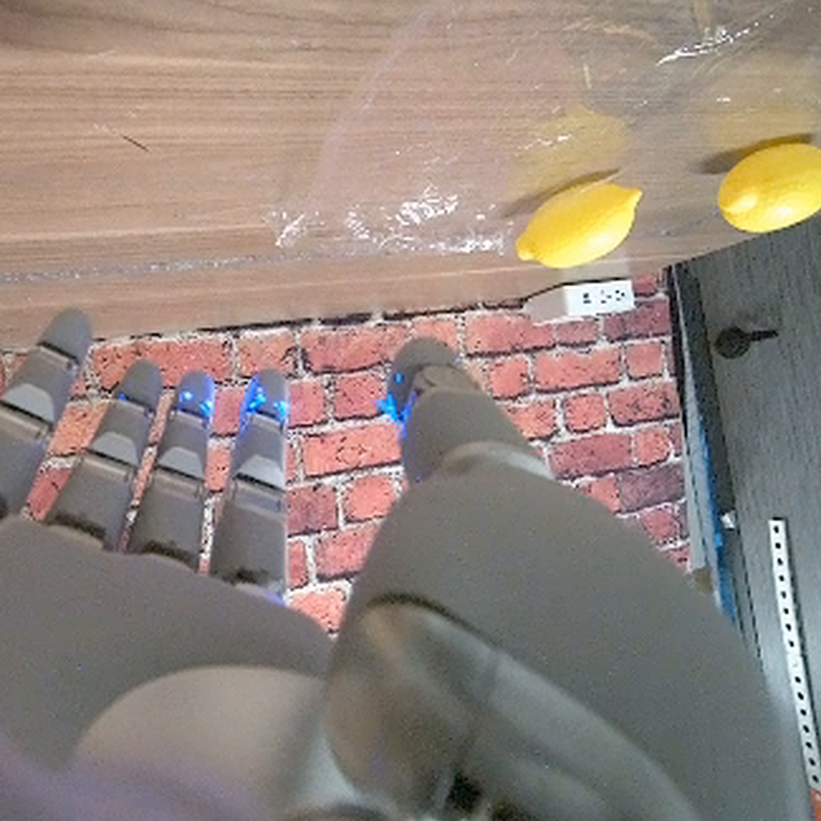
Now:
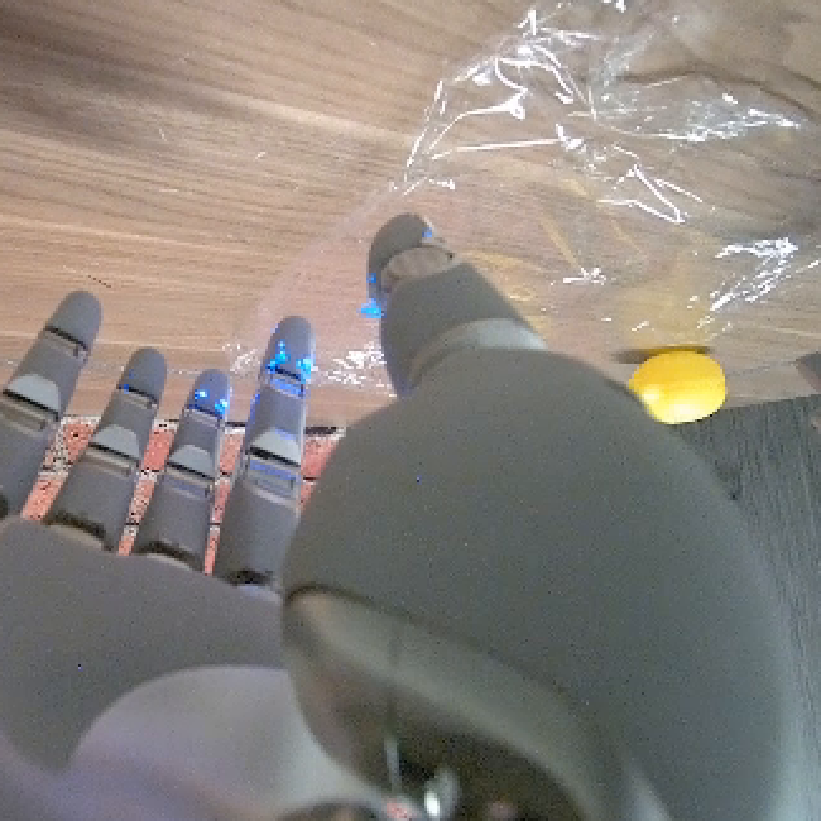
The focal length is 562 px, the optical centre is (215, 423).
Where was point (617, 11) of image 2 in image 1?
out of view
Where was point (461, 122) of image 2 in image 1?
out of view
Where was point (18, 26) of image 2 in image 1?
out of view
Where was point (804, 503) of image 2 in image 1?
out of view
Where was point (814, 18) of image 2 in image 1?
out of view
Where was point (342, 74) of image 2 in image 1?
out of view
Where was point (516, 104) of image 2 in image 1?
out of view
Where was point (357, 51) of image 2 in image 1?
out of view
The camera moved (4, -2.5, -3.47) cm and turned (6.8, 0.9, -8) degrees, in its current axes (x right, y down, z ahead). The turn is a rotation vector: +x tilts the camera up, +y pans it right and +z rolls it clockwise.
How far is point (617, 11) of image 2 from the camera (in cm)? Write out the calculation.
Match in image 1: out of view, so can't triangulate
Depth ~ 16.2 cm
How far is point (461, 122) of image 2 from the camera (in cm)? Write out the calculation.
Match in image 1: out of view, so can't triangulate
Depth ~ 20.7 cm
